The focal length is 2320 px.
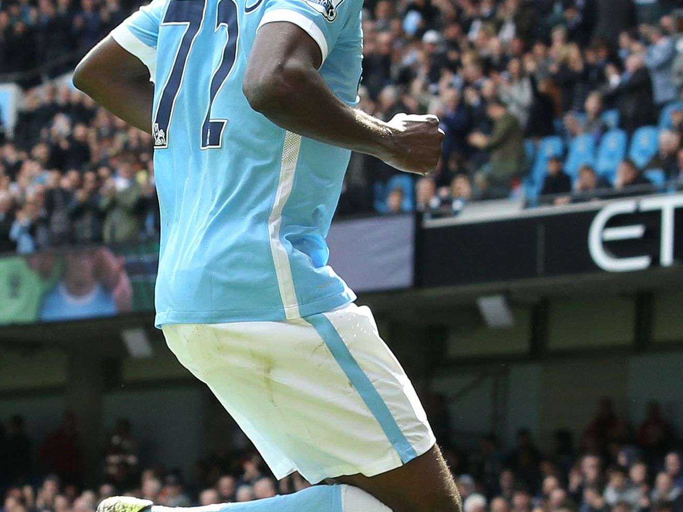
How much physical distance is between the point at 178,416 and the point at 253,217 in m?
23.3

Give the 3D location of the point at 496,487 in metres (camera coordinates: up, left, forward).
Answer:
(-2.12, -1.42, 21.15)

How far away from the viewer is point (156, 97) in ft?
16.0

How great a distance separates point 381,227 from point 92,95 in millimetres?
16512

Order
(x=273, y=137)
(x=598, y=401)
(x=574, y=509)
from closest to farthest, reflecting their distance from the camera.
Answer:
(x=273, y=137), (x=574, y=509), (x=598, y=401)

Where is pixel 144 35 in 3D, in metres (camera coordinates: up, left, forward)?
(0.48, 0.43, 5.11)

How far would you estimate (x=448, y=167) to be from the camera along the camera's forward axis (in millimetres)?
22164

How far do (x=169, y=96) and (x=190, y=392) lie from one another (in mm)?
22915

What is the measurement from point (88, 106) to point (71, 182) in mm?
2072

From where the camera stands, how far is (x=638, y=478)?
1853cm

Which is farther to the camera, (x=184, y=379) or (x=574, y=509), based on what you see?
(x=184, y=379)

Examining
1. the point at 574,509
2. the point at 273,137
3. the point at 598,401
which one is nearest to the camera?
the point at 273,137

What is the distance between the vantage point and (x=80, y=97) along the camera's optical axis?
2558 cm

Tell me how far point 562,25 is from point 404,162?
18.3 metres

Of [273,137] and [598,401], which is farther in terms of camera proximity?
[598,401]

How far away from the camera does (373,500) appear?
186 inches

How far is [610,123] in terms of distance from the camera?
21.1 meters

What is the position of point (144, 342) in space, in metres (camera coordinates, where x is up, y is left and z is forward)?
(-0.93, 2.13, 25.14)

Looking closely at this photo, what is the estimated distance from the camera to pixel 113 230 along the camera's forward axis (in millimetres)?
23732

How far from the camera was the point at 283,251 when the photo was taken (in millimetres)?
4663

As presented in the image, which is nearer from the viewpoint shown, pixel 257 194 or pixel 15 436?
pixel 257 194

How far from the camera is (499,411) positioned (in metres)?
25.5

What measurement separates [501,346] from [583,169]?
525cm
